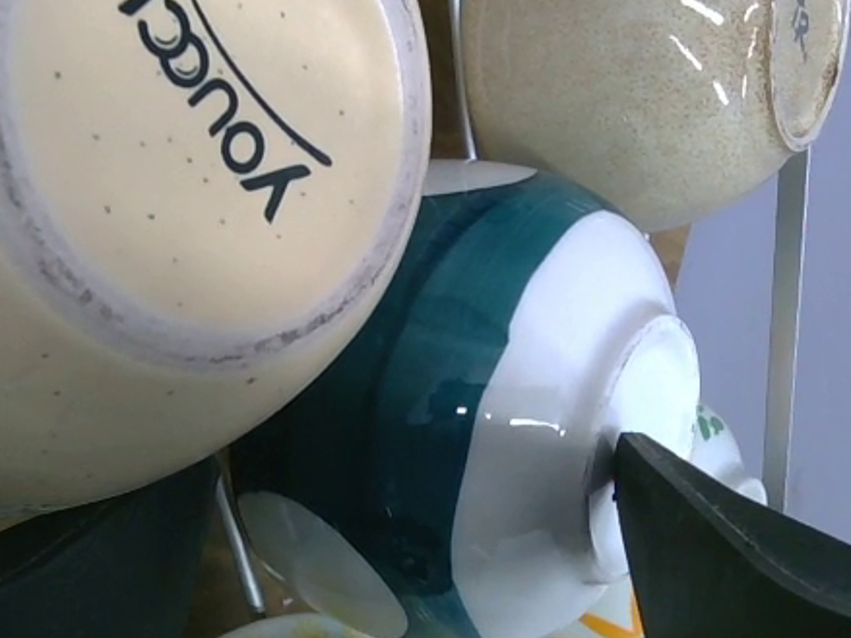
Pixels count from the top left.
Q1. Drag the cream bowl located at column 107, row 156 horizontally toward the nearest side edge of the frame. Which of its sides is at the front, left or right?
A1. Left

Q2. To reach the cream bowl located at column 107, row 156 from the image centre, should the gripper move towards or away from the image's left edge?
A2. Towards

